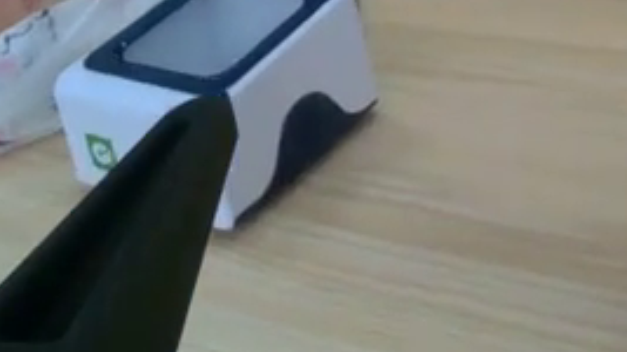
Which lies at the greater depth: point (503, 59) or point (496, 191)?
[A] point (503, 59)
[B] point (496, 191)
=> [A]
Can you measure point (259, 235) to point (503, 59)?
[A] 29 centimetres
[B] 17 centimetres
=> [B]
is the camera less than 20 centimetres away from point (259, 235)
[A] No
[B] Yes
=> [A]
which one closer to camera, point (468, 231) or point (184, 212)?
[A] point (184, 212)
[B] point (468, 231)
=> [A]
